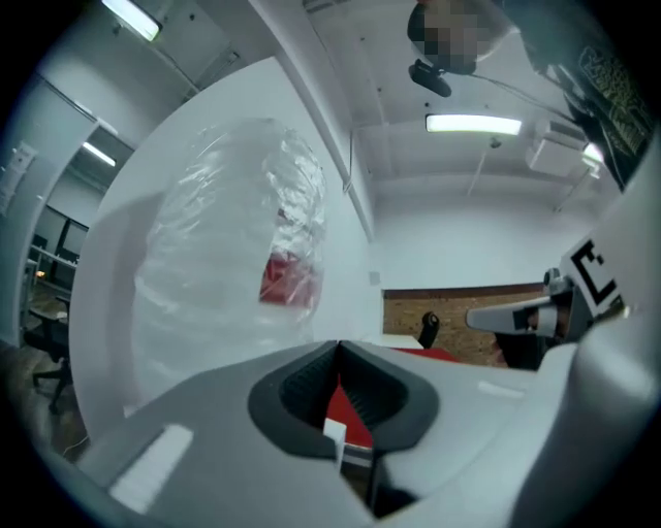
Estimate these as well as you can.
### between the point at (276, 213) and the point at (404, 189) which is further from camera
the point at (404, 189)

### How far away does the point at (319, 119) sit from the point where this was shot? I need it in inches.
29.3 in

### The point at (260, 352) is how far from the point at (360, 231)? I need it in inches.
69.9 in

### How far does the camera sit from the point at (260, 352)? I need it in inches.
5.0 in

### How far from the point at (407, 335) is the point at (404, 189)? I need it in inches.
90.1 in

### what depth is the point at (360, 231) at
I need it in inches.
70.6 in

